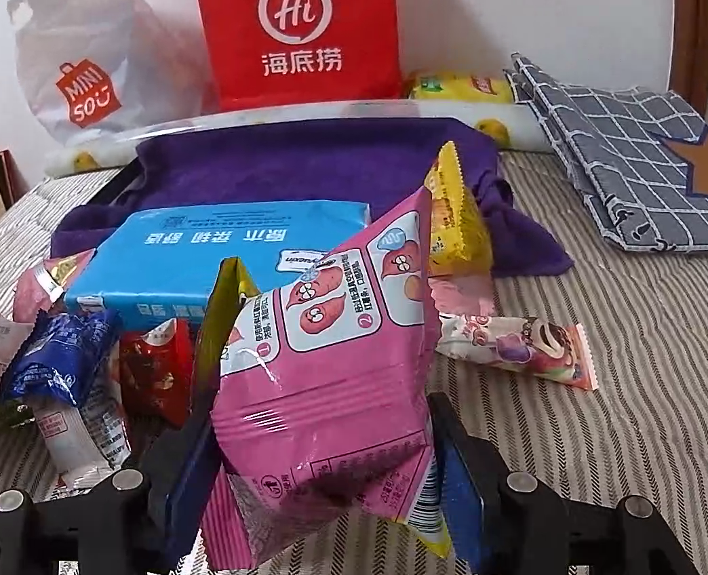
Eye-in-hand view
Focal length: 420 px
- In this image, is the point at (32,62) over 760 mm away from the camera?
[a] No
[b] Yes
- a
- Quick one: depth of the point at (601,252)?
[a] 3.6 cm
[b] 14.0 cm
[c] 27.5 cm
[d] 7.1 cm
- c
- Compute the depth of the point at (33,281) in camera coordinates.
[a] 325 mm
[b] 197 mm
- b
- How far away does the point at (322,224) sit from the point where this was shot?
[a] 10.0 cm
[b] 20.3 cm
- b
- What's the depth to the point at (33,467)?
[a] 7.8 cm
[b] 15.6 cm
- b
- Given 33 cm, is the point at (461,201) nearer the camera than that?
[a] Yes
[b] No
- a
